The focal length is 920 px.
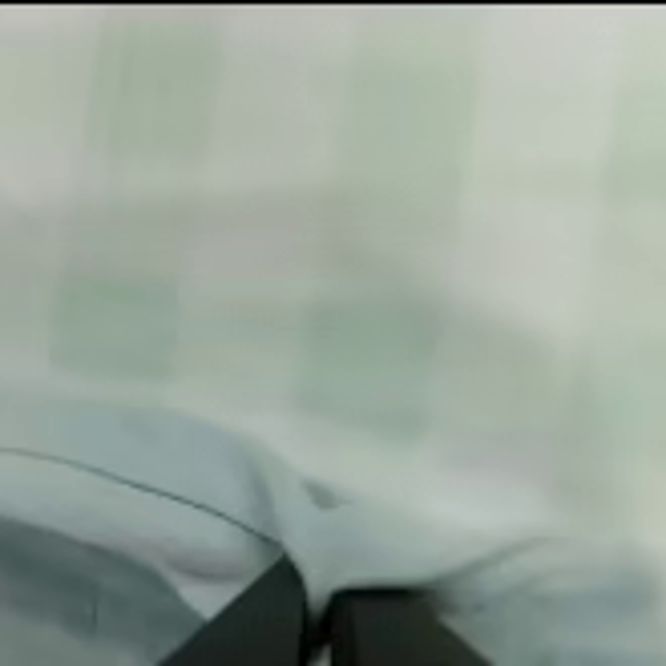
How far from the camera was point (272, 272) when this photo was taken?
0.283 metres

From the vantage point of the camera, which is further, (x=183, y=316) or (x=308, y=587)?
(x=183, y=316)

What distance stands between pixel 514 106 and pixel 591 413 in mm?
93

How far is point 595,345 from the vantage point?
271 mm

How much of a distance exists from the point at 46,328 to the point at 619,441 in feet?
0.579

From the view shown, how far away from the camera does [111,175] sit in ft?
0.957

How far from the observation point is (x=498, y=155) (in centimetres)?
28.1

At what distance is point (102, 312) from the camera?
0.287m

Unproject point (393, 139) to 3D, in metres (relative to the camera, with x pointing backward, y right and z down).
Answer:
(-0.285, 0.018, -0.058)

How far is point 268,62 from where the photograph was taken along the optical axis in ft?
0.956

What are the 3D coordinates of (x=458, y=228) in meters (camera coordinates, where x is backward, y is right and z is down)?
(-0.279, 0.037, -0.031)

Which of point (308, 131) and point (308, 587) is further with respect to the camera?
point (308, 131)

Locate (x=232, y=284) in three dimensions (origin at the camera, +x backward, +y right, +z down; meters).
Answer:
(-0.284, -0.031, -0.015)

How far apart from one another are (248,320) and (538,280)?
0.087 meters

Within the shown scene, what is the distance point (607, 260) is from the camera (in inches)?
10.77

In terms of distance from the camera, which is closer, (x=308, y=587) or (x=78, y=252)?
(x=308, y=587)

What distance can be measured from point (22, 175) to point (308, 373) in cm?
11.1

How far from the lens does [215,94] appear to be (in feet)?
0.957

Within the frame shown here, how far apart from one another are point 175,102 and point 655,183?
14.7 cm

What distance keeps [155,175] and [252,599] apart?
16.7 centimetres

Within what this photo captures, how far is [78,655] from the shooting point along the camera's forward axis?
246 mm
